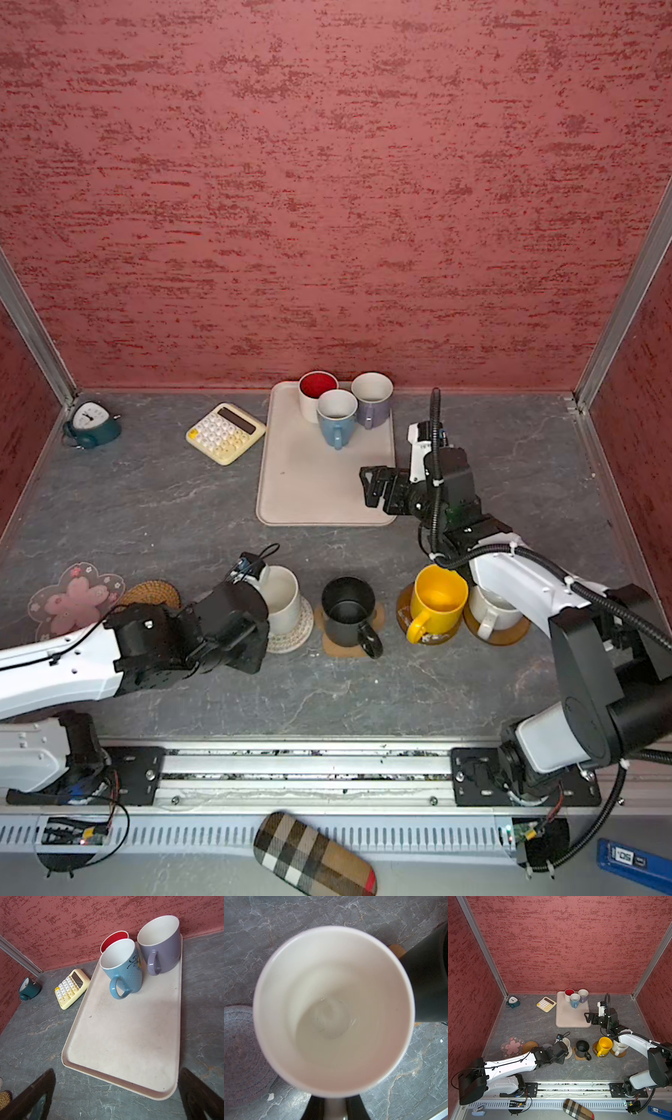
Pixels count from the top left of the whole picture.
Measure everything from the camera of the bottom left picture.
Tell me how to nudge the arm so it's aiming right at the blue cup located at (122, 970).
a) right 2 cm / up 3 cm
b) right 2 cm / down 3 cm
a
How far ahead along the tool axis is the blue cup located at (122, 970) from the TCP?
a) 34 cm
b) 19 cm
b
